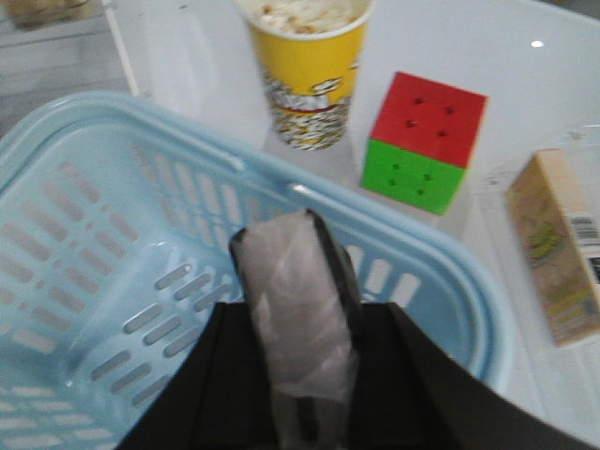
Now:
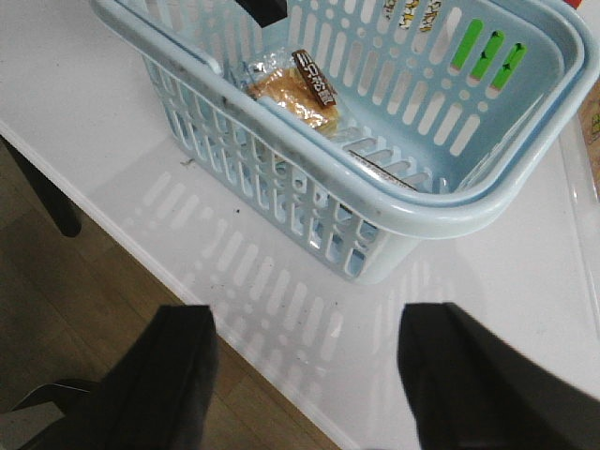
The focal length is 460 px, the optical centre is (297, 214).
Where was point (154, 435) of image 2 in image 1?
on the gripper
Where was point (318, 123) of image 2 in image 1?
hidden
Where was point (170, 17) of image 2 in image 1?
out of view
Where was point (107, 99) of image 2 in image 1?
out of view
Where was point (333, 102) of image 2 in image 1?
hidden
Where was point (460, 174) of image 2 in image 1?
hidden
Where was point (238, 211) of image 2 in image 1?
out of view
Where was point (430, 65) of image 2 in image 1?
hidden
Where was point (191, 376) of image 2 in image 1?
on the gripper
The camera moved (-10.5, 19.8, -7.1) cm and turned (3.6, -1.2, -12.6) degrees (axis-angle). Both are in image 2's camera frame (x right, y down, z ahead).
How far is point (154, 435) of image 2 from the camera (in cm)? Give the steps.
Same point in image 1: it moves with the camera, so can't triangulate
Depth ≈ 7.1 cm
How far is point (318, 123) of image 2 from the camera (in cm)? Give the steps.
Same point in image 1: hidden, so can't triangulate
Depth ≈ 43.2 cm
